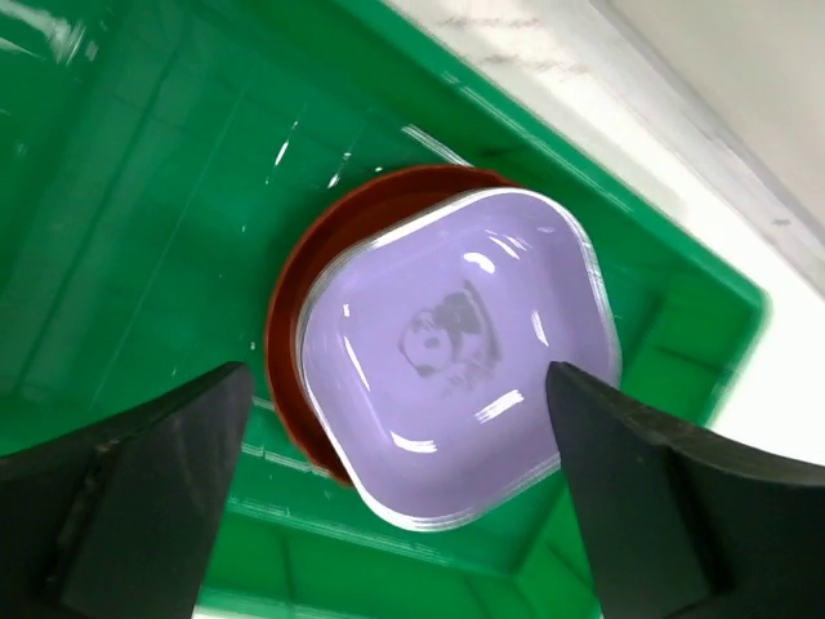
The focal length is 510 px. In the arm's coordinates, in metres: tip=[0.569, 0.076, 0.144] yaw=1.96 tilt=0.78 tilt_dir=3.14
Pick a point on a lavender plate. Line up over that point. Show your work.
Lavender plate: pixel (433, 328)
Spot straight below the gripper: (335, 320)
Gap right in the picture: about 0.050 m
Gap up in the picture: about -0.009 m
Picture right, in the arm's axes = (cos(yaw), sin(yaw)) = (cos(1.96), sin(1.96)) = (-0.379, 0.925)
Picture up, in the arm's axes = (-sin(yaw), cos(yaw)) = (-0.925, -0.379)
Move = gap right * picture right + gap up * picture up = 0.050 * (-0.379, 0.925) + (-0.009) * (-0.925, -0.379) = (-0.011, 0.050) m
Goal = tip + move = (0.569, 0.076) + (-0.011, 0.050) = (0.558, 0.126) m
Distance to move = sqrt((-0.011)^2 + 0.050^2) = 0.051 m
Lined up to begin with (within 0.02 m)? 0.051 >= 0.02, so no
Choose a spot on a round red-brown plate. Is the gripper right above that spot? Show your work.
Round red-brown plate: pixel (393, 196)
Spot straight below the gripper: (335, 320)
Gap right in the picture: about 0.033 m
Gap up in the picture: about 0.056 m
Picture right, in the arm's axes = (cos(yaw), sin(yaw)) = (cos(1.96), sin(1.96)) = (-0.379, 0.925)
Picture up, in the arm's axes = (-sin(yaw), cos(yaw)) = (-0.925, -0.379)
Move = gap right * picture right + gap up * picture up = 0.033 * (-0.379, 0.925) + 0.056 * (-0.925, -0.379) = (-0.064, 0.009) m
Goal = tip + move = (0.569, 0.076) + (-0.064, 0.009) = (0.505, 0.085) m
Distance to move = sqrt((-0.064)^2 + 0.009^2) = 0.065 m
Lined up (within 0.02 m)? 0.065 >= 0.02, so no
